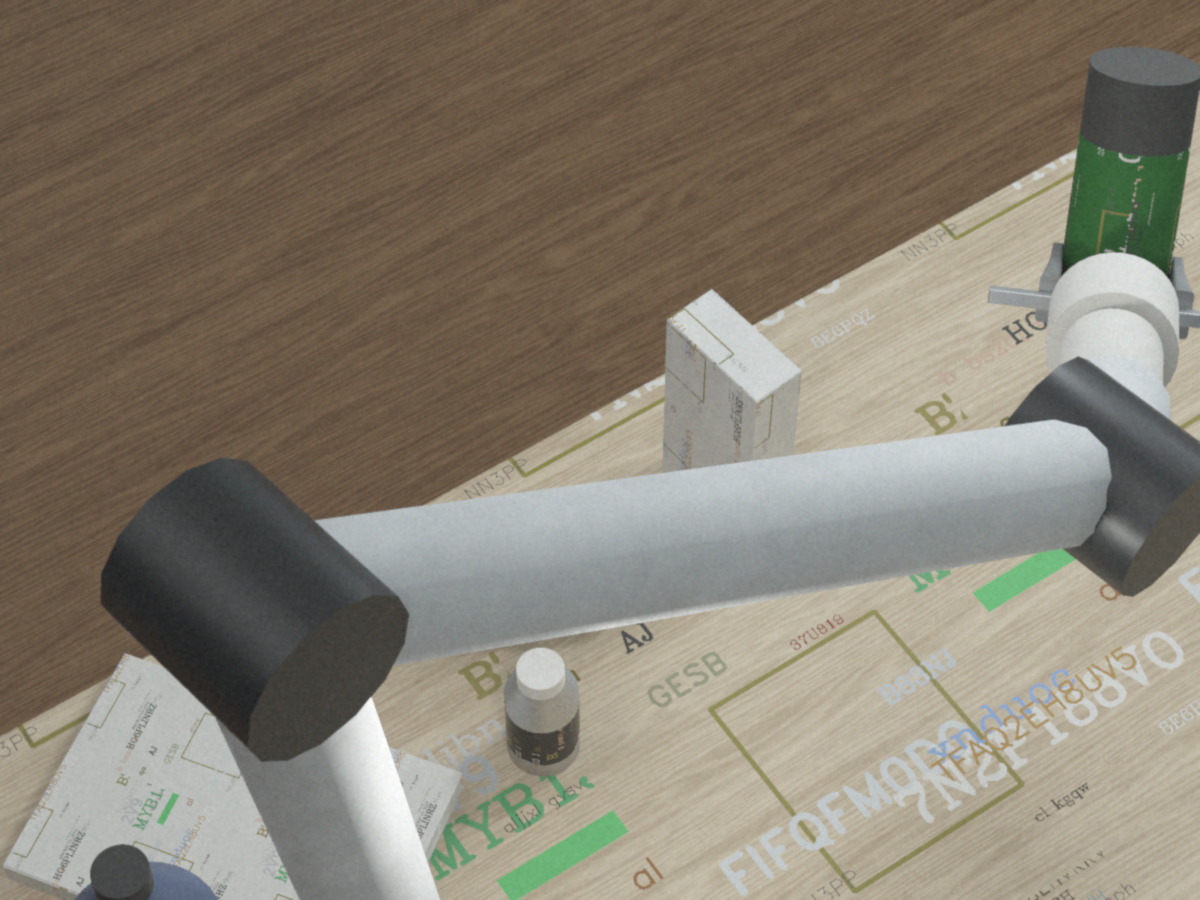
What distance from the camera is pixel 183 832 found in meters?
1.677

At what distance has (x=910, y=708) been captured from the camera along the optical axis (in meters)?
1.748

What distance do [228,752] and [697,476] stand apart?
2.251ft

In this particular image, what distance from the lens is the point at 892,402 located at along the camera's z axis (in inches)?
74.39

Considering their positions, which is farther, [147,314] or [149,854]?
[147,314]

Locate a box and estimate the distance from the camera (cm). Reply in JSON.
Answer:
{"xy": [725, 390], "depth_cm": 169.4}

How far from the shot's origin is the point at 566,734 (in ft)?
5.531

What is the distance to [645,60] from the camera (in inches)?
126.20

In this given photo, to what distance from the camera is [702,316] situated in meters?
1.706

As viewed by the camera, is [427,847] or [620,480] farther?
[427,847]

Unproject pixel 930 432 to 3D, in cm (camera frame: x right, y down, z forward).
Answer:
(23.2, -1.2, 187.5)

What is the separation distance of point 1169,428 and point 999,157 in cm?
191.7

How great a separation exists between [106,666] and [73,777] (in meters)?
1.040

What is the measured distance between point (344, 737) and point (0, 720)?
67.55 inches

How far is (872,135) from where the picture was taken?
313.6cm

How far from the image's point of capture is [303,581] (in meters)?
0.965

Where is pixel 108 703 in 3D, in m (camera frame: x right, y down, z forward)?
(-0.318, 0.164, 1.731)

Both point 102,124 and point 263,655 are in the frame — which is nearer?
point 263,655
